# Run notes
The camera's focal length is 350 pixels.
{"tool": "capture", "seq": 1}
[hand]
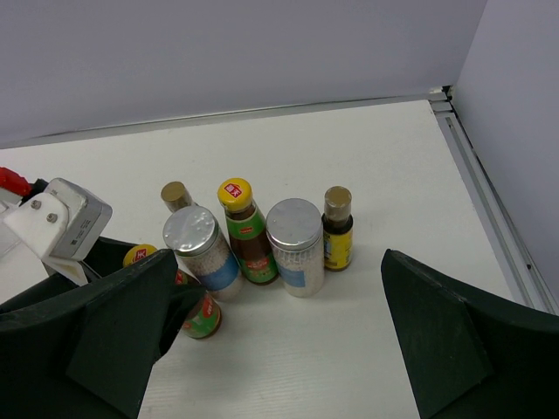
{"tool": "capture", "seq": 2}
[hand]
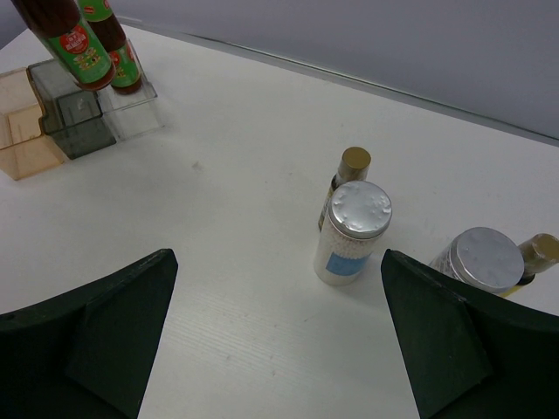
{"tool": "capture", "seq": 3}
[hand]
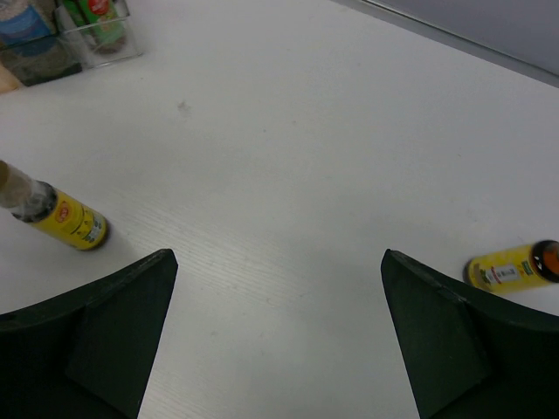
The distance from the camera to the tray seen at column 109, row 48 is 426 mm.
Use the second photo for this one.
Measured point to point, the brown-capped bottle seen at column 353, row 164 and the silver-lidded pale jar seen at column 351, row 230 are 69 mm apart.
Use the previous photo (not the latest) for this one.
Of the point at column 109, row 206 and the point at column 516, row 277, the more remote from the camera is the point at column 109, row 206.
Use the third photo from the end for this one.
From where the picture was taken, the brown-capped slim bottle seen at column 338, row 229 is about 383 mm away.
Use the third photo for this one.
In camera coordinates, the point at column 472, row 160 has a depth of 425 mm.
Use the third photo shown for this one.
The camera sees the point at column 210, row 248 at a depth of 374 mm.
